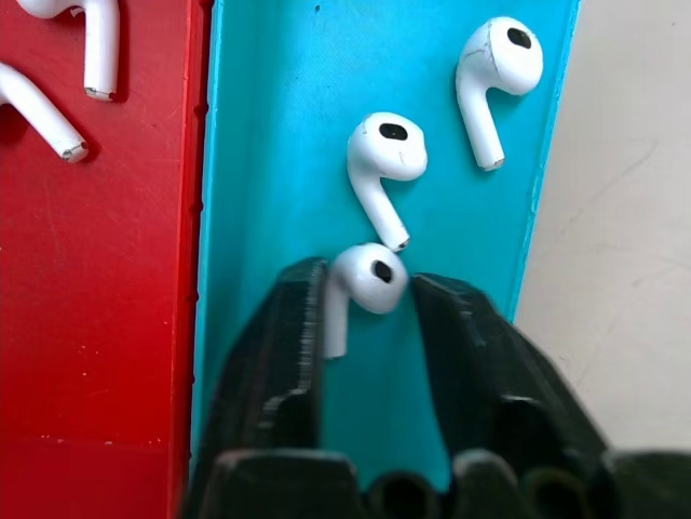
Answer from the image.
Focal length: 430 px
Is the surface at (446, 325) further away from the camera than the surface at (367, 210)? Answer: no
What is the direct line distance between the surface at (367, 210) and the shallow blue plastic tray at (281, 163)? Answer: 24 millimeters
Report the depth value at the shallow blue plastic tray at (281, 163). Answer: 103 millimeters
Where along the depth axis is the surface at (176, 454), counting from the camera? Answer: 90 millimeters
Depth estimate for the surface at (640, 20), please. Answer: 118 millimeters
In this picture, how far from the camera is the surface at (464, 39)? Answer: 102 millimeters
